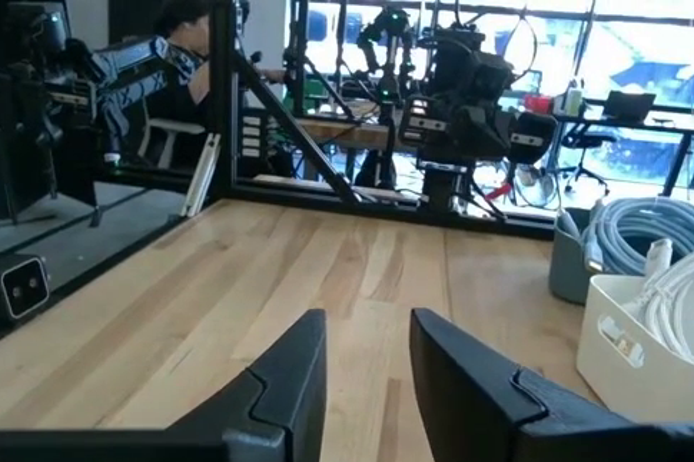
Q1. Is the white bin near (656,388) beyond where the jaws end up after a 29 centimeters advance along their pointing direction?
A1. No.

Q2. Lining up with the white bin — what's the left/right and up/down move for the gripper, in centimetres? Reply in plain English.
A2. Translate 20.4 centimeters to the right and 13.4 centimeters down.

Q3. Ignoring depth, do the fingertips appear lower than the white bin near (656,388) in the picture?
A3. No.

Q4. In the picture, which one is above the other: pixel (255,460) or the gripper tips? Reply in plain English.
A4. The gripper tips appear above pixel (255,460) in the picture.

